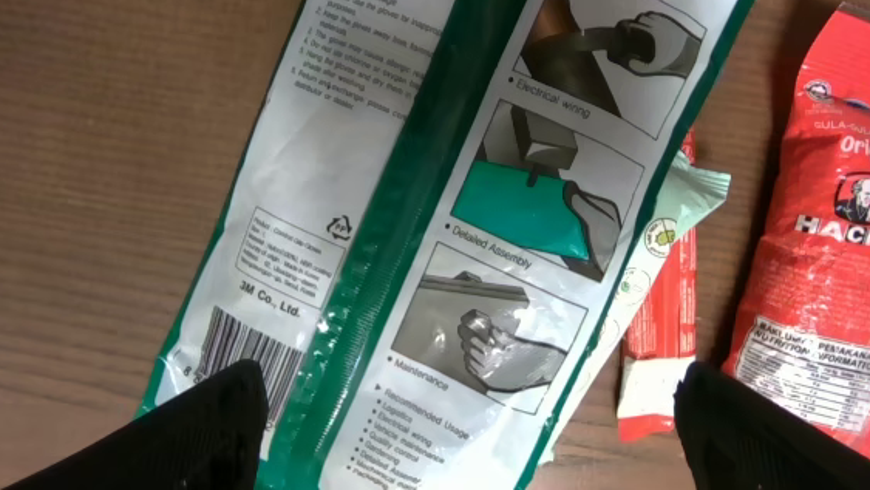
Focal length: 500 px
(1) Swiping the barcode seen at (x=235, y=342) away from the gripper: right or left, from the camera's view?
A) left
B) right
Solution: A
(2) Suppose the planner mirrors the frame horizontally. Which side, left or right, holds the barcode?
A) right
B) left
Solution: A
